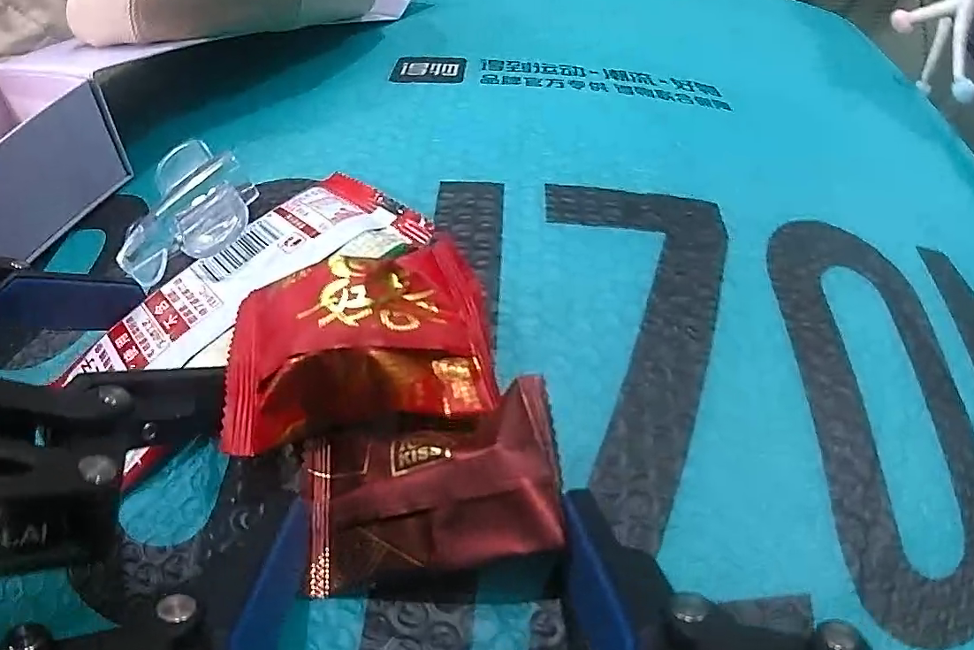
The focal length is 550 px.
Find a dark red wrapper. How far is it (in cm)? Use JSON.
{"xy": [467, 494], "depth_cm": 11.4}
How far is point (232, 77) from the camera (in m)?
0.285
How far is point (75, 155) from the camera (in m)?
0.197
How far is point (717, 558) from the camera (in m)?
0.115
